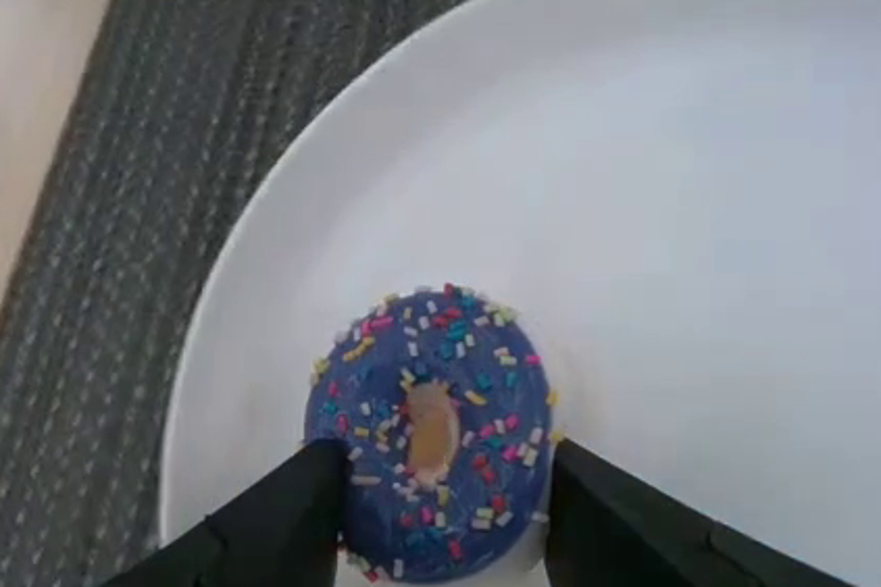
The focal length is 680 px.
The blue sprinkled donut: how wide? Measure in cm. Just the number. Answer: 3.1
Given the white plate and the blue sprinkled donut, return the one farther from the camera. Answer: white plate
